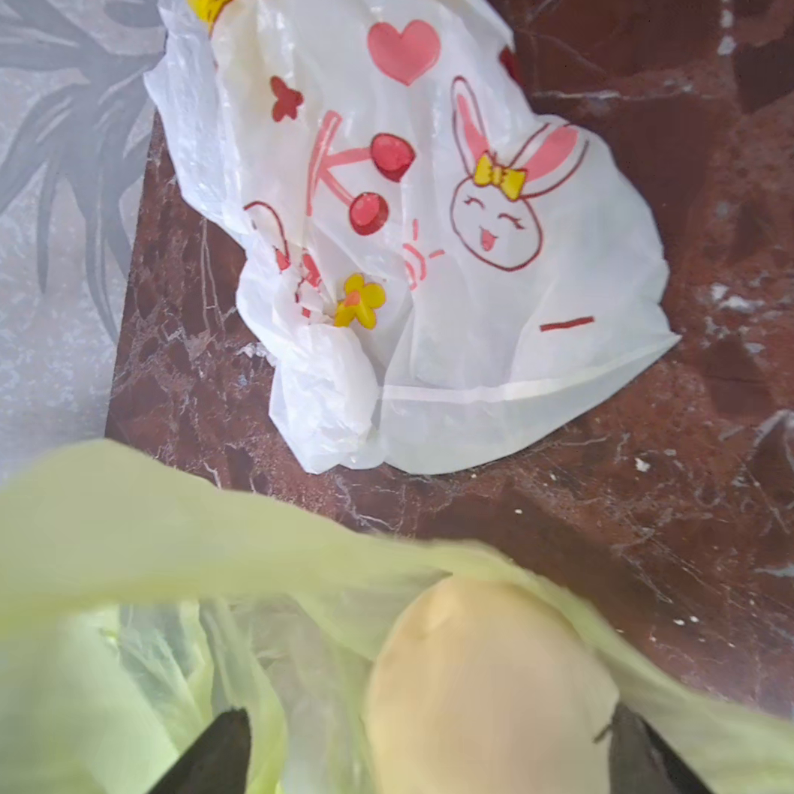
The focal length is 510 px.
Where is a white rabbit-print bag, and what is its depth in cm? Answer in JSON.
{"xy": [423, 226], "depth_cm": 24.5}
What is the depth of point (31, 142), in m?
0.445
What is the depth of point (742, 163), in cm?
19.9
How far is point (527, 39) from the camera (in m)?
0.246
